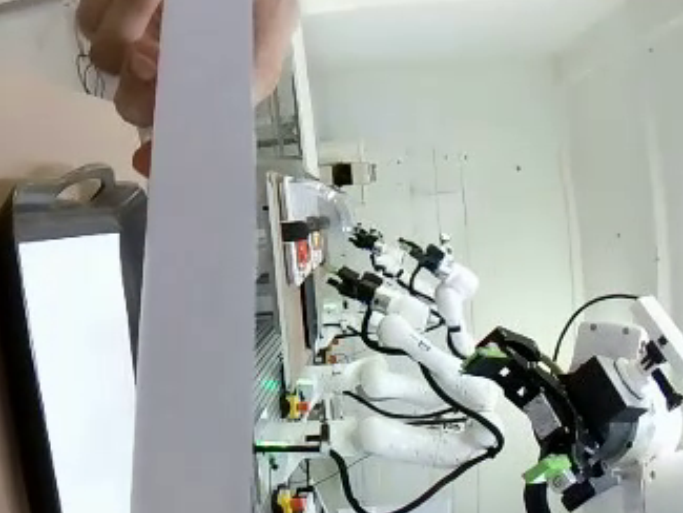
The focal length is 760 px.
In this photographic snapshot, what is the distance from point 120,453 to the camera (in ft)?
2.02

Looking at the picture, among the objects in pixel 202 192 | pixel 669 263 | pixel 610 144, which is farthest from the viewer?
pixel 610 144

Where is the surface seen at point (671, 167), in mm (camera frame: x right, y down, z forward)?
(1736, -502, 3744)

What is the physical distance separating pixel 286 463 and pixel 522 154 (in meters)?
3.08

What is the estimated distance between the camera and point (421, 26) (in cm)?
444.7

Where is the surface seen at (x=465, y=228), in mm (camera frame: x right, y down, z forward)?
(799, -191, 4864)

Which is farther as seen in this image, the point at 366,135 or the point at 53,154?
the point at 366,135

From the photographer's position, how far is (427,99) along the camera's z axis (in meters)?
4.79

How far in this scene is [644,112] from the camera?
13.018 feet

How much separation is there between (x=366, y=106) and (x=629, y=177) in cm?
168.2

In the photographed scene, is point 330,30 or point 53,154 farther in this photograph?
point 330,30

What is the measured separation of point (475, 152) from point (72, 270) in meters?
4.44

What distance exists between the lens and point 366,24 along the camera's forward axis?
438.6cm

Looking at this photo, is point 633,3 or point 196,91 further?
point 633,3

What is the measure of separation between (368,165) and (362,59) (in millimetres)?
680

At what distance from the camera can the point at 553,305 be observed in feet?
15.95

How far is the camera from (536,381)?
0.59m

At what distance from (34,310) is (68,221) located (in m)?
0.10

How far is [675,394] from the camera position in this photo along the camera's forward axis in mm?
587

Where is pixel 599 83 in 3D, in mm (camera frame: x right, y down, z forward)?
(1590, -1076, 4418)

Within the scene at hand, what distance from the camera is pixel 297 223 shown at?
211.2 centimetres

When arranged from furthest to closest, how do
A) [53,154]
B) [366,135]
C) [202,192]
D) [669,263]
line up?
[366,135], [669,263], [53,154], [202,192]

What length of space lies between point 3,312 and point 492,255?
4.59m
